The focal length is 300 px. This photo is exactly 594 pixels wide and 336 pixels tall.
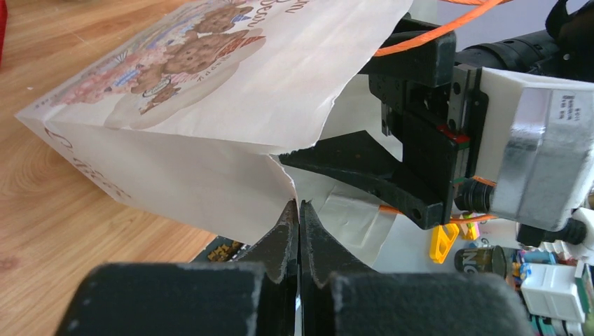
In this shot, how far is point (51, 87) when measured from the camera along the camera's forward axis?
29.5 centimetres

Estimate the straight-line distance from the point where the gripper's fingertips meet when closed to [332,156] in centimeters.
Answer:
8.1

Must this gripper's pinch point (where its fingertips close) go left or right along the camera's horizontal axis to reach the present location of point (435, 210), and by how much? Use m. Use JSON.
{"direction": "right", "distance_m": 0.078}

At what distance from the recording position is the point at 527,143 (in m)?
0.105

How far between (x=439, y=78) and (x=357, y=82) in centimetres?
11.4

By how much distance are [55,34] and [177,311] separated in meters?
0.392

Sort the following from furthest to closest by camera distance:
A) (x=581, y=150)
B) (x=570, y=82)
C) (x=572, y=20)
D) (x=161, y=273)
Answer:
(x=572, y=20) > (x=570, y=82) > (x=581, y=150) > (x=161, y=273)

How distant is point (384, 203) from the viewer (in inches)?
8.40

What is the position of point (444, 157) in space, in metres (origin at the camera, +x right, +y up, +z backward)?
(0.076, 0.007, -0.162)

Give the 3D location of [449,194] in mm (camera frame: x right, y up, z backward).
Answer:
(82, -14, -169)

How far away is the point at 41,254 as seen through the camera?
0.896ft

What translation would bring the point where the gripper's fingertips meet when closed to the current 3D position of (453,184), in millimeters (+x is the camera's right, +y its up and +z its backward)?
(84, 10, -16)

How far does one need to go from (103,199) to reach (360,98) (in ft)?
0.900

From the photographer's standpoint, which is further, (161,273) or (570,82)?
(570,82)

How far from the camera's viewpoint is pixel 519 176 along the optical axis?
109 mm

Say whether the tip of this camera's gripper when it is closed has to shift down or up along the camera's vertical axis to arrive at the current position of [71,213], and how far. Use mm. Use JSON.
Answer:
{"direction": "down", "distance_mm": 24}

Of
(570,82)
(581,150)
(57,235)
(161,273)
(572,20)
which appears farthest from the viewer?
(57,235)

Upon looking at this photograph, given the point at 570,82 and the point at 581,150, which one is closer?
the point at 581,150

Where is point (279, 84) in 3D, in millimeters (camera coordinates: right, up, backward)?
(-10, 37, -131)

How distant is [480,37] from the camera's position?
0.542m

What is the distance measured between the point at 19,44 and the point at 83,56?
0.160ft

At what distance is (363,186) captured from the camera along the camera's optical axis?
209 mm

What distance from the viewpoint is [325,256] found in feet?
0.267

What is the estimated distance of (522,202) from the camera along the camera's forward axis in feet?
0.366

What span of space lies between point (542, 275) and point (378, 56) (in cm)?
422.8

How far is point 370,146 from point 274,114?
118mm

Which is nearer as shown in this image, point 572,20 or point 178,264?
point 178,264
